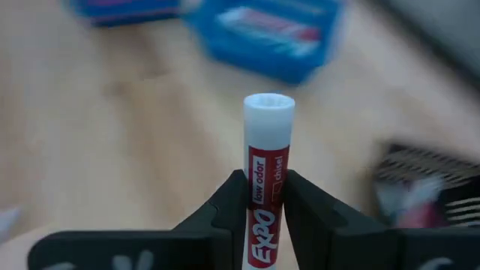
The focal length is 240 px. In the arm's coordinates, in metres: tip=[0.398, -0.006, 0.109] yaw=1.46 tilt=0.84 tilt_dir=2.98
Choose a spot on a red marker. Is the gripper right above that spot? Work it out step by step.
Red marker: at (264, 202)
Going straight down, the gripper lands at: (264, 177)
Gap right in the picture ≈ -0.002 m
Gap up in the picture ≈ -0.013 m
Picture right, in the arm's axes = (cos(yaw), sin(yaw)) = (cos(1.46), sin(1.46)) = (0.111, 0.994)
Picture up, in the arm's axes = (-sin(yaw), cos(yaw)) = (-0.994, 0.111)
Move = gap right × picture right + gap up × picture up = -0.002 × (0.111, 0.994) + (-0.013) × (-0.994, 0.111) = (0.013, -0.003) m
Target = tip + move = (0.398, -0.006) + (0.013, -0.003) = (0.411, -0.009) m
Length of the move = √(0.013² + (-0.003)²) = 0.013 m
Lined up (within 0.02 m)? 0.013 < 0.02, so yes
